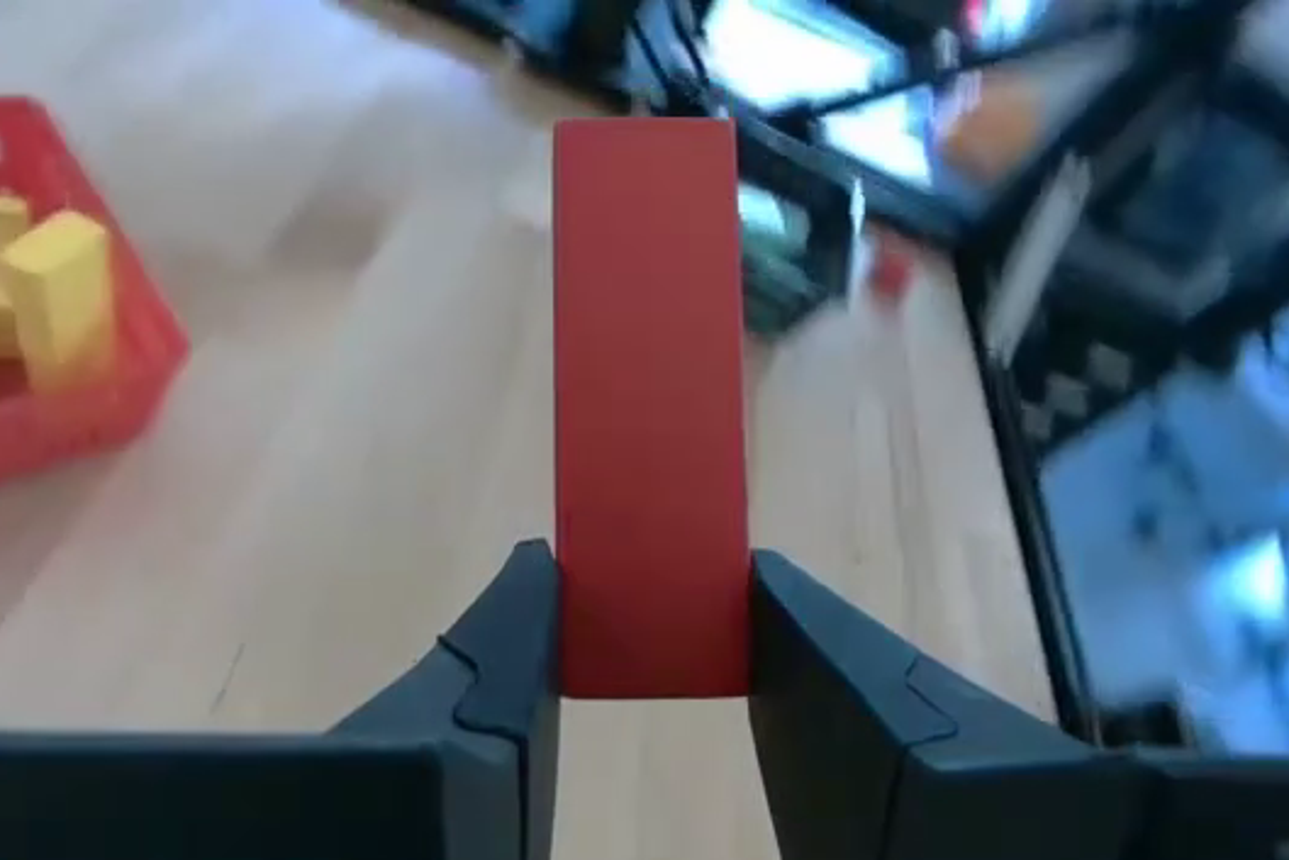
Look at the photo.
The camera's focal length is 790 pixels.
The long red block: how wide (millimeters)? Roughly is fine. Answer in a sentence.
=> Measured across, the long red block comes to 23 mm.
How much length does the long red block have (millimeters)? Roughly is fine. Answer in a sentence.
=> The longest measurement of the long red block is around 73 mm.
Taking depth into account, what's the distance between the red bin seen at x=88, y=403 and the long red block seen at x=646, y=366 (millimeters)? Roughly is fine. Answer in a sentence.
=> The red bin and the long red block sit about 254 mm from each other.
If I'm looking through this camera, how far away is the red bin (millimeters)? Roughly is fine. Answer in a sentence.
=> The red bin appears at a camera distance of 276 mm.
